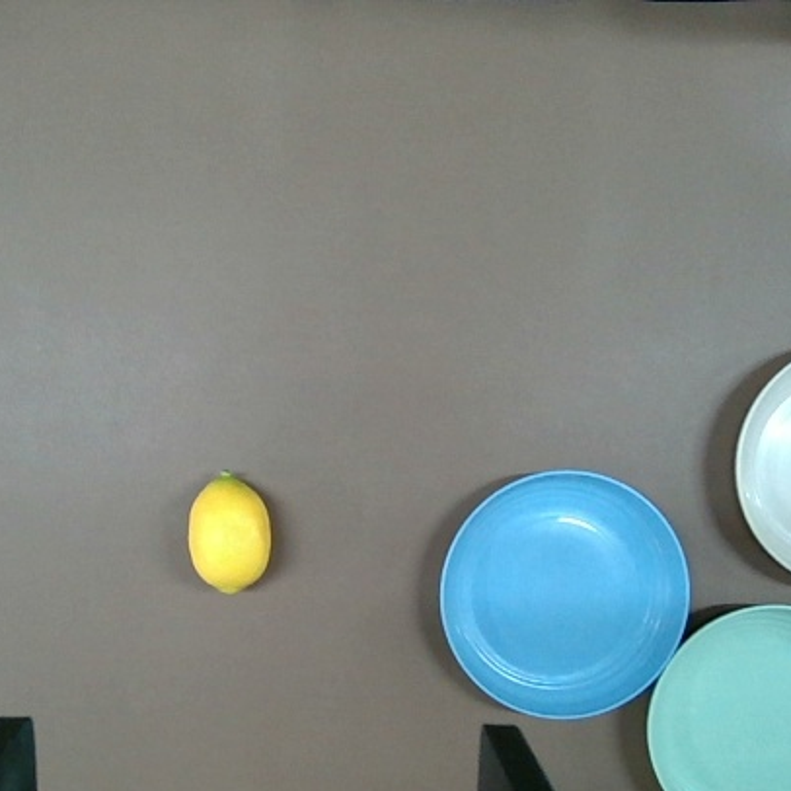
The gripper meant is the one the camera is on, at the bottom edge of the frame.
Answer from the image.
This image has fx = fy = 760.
How far away from the viewer does the lemon sit? Give it in centimetres. Just the number. -> 55.6
What's the sideways correction so the jaws line up with the lemon? Give it in centimetres. Just the number. Positive means left. -> 4.7
